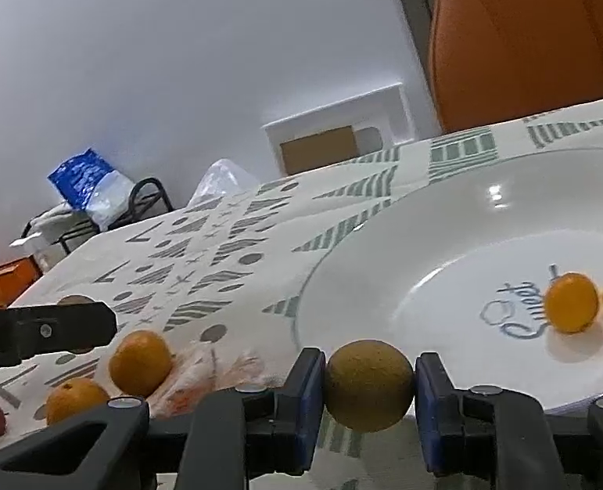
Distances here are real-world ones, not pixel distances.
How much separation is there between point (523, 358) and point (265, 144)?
5.646ft

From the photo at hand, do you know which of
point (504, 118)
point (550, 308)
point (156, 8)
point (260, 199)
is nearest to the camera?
point (550, 308)

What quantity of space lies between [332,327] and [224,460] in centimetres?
19.7

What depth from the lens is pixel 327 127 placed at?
5.824ft

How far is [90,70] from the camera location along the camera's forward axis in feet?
6.373

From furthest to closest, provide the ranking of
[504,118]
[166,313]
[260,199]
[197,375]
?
[504,118] → [260,199] → [166,313] → [197,375]

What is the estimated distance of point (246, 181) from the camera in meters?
1.821

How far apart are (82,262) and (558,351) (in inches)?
21.01

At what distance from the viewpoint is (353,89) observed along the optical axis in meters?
1.732

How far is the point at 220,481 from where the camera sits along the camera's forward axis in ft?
0.228

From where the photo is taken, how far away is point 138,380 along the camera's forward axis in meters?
0.318

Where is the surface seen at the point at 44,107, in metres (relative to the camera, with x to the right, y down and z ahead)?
(-1.003, -0.514, 2.066)

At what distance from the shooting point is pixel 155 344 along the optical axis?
12.84 inches

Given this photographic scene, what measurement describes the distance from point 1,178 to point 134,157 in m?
0.731

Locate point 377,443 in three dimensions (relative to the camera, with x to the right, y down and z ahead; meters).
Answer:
(0.029, 0.081, 0.227)

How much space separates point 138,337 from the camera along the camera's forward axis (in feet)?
1.070

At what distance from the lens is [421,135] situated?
1.727 m

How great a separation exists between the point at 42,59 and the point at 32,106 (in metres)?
0.203

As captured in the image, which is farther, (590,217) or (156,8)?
(156,8)

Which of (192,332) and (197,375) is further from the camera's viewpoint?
(192,332)

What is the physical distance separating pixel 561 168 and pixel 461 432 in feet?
0.827

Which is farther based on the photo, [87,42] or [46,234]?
[46,234]

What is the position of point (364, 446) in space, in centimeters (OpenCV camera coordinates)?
(2.4, 8.3, 22.9)
